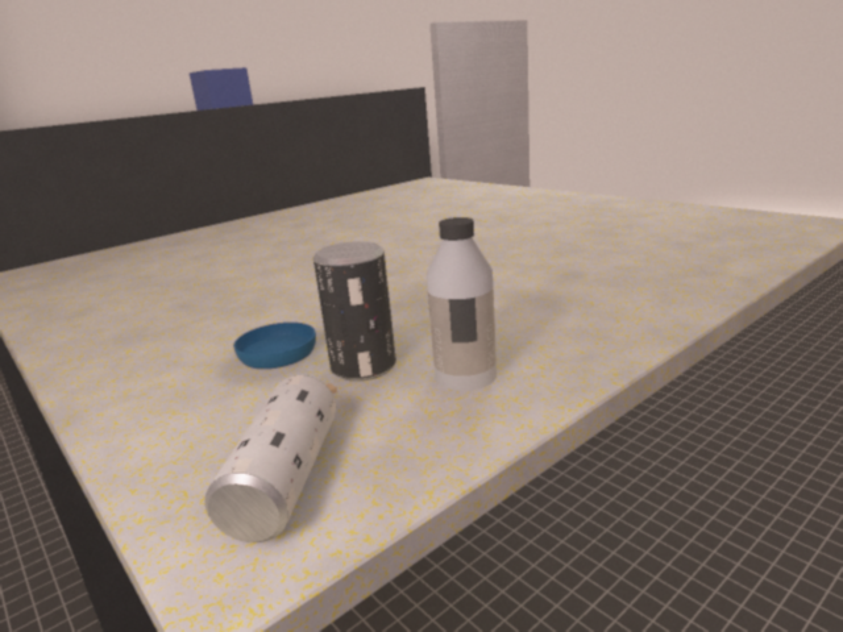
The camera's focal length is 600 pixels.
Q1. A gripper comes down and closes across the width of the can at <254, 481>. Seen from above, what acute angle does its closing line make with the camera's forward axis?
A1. about 84 deg

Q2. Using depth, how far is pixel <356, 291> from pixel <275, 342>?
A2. about 17.4cm

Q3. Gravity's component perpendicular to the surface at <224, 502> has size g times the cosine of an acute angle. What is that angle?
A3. about 90 deg

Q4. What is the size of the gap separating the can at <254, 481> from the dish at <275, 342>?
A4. about 11.7cm

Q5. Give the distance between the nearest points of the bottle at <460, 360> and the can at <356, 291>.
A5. about 4.3cm

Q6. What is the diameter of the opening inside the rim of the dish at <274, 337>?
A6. about 8.3cm

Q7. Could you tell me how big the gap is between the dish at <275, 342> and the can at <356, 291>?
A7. about 3.4cm

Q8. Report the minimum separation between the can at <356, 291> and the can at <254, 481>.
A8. about 7.7cm

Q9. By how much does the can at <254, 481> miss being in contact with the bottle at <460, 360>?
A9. about 10.6cm

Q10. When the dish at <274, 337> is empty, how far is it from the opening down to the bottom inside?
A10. about 1.4cm

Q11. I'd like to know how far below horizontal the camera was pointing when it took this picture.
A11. about 22 deg

